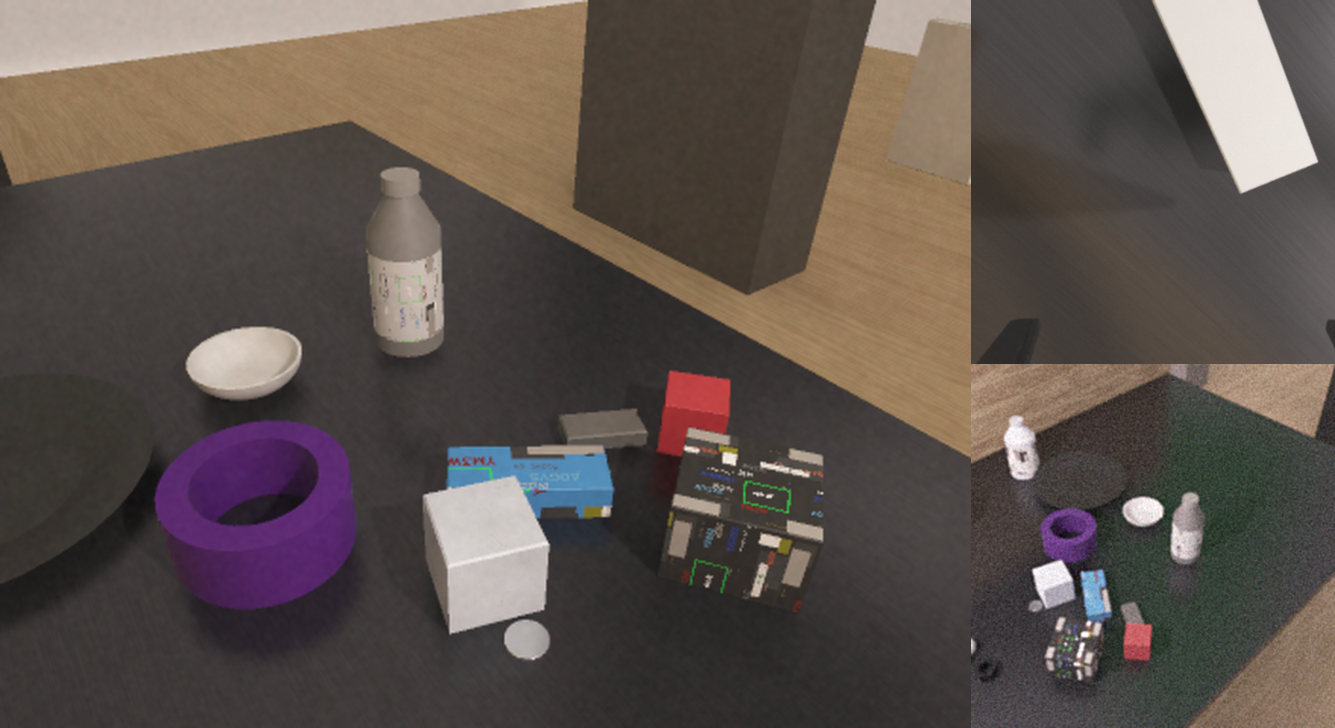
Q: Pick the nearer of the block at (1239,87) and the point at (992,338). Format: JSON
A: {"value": "block at (1239,87)"}
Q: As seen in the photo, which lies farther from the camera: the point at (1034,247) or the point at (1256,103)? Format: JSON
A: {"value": "point at (1034,247)"}
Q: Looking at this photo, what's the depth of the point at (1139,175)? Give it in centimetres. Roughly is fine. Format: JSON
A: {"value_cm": 21}
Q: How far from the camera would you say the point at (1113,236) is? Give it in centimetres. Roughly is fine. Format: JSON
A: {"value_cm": 23}
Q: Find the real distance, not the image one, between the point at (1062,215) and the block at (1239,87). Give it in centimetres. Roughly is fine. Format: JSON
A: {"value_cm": 10}
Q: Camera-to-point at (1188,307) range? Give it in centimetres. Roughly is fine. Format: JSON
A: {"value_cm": 24}
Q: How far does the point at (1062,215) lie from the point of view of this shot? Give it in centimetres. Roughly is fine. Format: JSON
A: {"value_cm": 22}
